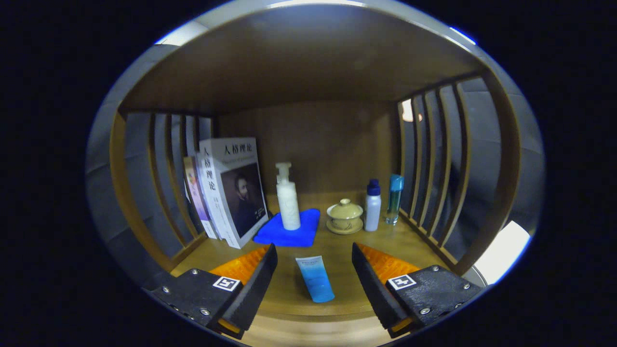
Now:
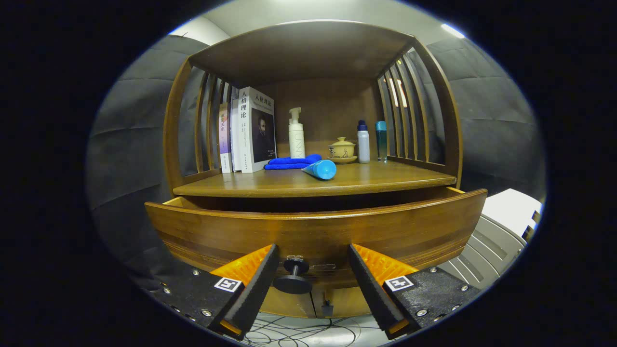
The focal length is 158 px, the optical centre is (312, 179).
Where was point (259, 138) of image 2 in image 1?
[241, 204]
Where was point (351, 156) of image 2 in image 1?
[355, 227]
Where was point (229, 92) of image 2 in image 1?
[194, 134]
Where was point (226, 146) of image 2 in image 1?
[205, 213]
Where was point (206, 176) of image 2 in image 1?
[192, 248]
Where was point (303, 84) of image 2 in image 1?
[295, 111]
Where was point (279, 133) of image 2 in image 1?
[267, 183]
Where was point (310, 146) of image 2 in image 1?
[306, 199]
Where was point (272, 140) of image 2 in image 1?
[259, 196]
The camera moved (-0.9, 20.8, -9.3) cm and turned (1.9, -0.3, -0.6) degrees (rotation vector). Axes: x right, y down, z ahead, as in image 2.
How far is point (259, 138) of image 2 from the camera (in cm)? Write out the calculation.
Match in image 1: (241, 204)
Lens distortion: too large to triangulate
Depth by eye ≈ 40.6 cm
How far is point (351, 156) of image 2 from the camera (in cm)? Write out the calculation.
Match in image 1: (355, 227)
Lens distortion: too large to triangulate
Depth by eye ≈ 42.5 cm
